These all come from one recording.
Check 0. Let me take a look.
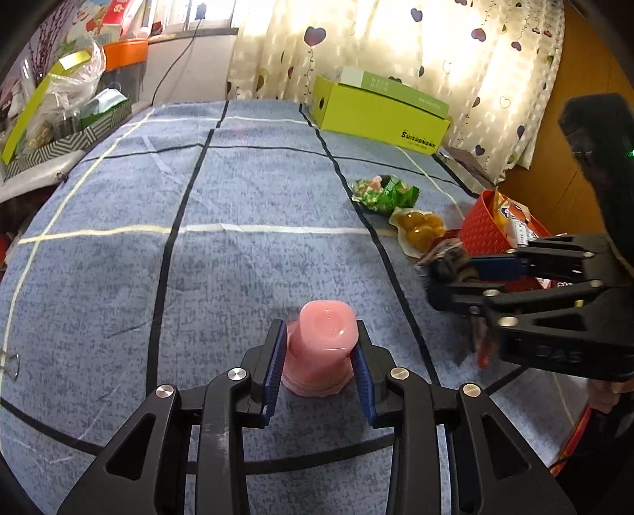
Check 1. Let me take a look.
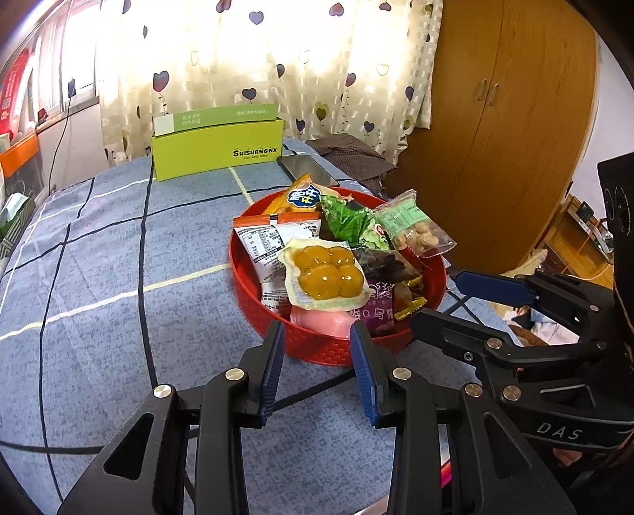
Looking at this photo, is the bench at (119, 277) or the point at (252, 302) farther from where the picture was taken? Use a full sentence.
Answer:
In terms of distance to the camera, between the bench at (119, 277) and the point at (252, 302) the larger belongs to the bench at (119, 277).
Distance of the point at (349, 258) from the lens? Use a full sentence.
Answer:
Along the camera's viewing axis, the point at (349, 258) is 0.194 meters out.
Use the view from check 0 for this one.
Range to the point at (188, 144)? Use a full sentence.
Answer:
The photo places the point at (188, 144) at a depth of 0.256 meters.
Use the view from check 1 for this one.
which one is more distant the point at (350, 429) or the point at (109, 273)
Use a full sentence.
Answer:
Comparing how far the point at (350, 429) and the point at (109, 273) are from the camera, the farther is the point at (109, 273).
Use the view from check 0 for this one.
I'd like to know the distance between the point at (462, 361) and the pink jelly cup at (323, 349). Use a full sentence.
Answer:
The segment joining the point at (462, 361) and the pink jelly cup at (323, 349) has a length of 0.119 meters.
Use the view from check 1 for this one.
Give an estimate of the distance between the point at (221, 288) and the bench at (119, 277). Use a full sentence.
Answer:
The actual distance between the point at (221, 288) and the bench at (119, 277) is close to 0.136 meters.
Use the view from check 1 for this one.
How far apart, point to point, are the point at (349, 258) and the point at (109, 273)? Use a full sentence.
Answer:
The segment joining the point at (349, 258) and the point at (109, 273) has a length of 0.280 meters.
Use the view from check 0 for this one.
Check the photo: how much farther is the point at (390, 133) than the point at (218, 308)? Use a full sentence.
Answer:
The point at (390, 133) is more remote from the camera than the point at (218, 308) by 0.278 meters.
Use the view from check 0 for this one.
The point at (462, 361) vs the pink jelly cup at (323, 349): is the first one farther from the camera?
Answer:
yes
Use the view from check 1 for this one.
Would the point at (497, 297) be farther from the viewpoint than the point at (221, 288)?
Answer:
no
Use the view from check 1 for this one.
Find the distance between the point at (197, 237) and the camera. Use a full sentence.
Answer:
The point at (197, 237) lies at roughly 0.285 meters from the camera.
